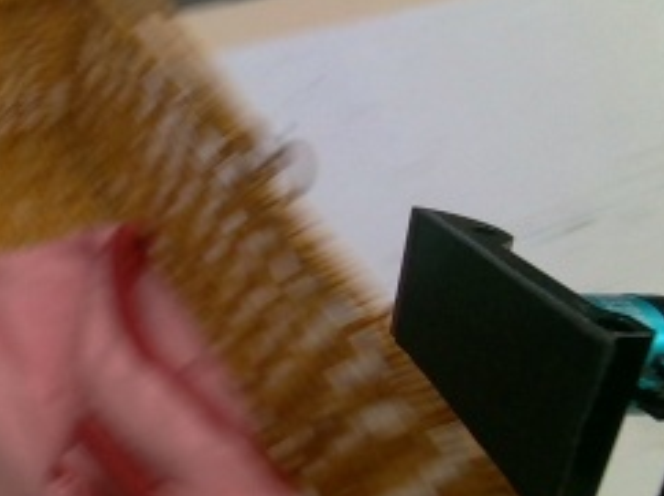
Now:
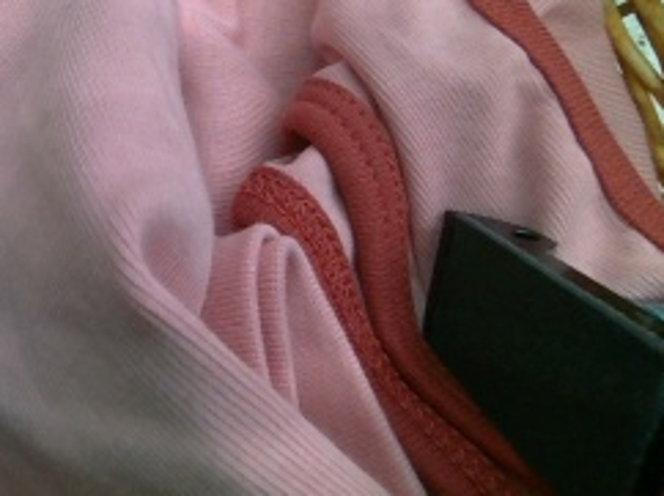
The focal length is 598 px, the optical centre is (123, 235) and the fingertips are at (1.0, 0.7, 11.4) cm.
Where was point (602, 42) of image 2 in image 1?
[217, 374]
